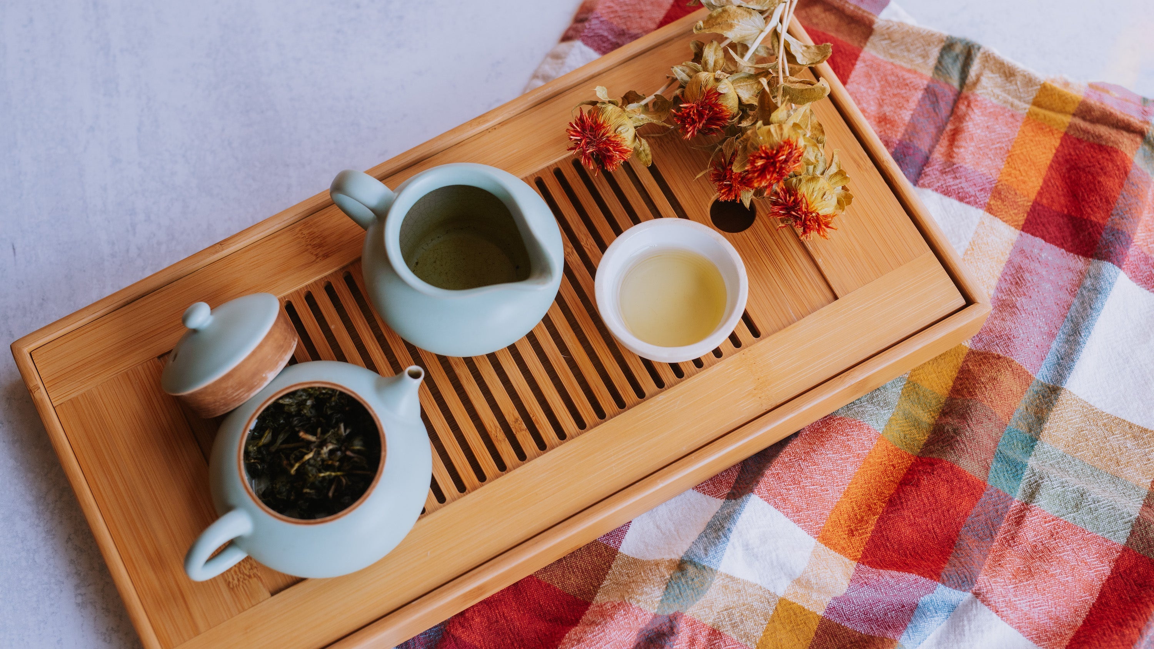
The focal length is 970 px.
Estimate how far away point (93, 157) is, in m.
0.644
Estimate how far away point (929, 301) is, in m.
0.478
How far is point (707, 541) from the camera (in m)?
0.551
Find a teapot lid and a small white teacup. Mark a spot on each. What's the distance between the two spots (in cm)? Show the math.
Teapot lid: pixel (229, 353), depth ≈ 40.7 cm
Small white teacup: pixel (658, 245), depth ≈ 48.0 cm
Offset in the image plane ≈ 19.3 cm
Depth offset = 48.0 - 40.7 = 7.3 cm
Distance = sqrt(offset in the image plane^2 + depth offset^2) = sqrt(19.3^2 + 7.3^2) = 20.6 cm
